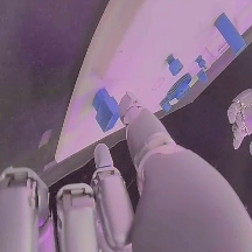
**Does the camera see the spot at column 54, row 116 from a shorter distance than the spot at column 20, row 78?**
No.

**Please tell me the depth of the spot at column 17, row 155 as seen from the camera.**
Its depth is about 11.6 centimetres.

**Compare the depth of the spot at column 133, row 9 and the spot at column 69, row 78. Which is farther?**
The spot at column 69, row 78 is further.

**What's the camera's distance to the spot at column 81, row 34?**
I'd say 8.8 centimetres.

**Give an estimate of the distance between the spot at column 162, row 59 and the spot at column 54, row 116.**
It comes to 10.6 centimetres.

